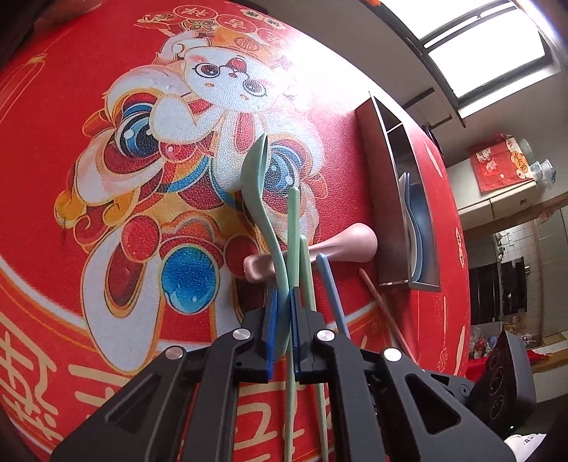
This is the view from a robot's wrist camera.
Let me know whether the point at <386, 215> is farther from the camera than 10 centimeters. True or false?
true
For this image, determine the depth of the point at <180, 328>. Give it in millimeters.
106 millimeters
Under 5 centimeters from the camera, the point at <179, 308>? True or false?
false
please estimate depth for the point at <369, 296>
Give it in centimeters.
19.3 centimeters
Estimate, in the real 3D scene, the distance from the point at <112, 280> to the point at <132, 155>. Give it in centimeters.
7.9 centimeters
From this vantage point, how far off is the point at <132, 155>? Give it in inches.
4.4 inches
